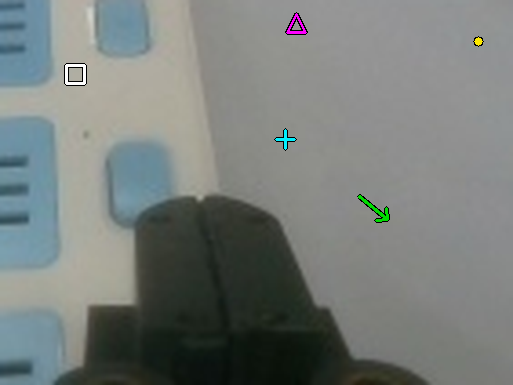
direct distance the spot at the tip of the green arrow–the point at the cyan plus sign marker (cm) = 3
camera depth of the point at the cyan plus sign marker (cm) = 20
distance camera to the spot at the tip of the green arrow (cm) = 19
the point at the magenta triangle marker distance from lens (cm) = 22
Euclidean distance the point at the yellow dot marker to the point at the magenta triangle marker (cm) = 5
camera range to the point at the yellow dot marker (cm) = 23
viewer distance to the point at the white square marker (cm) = 16
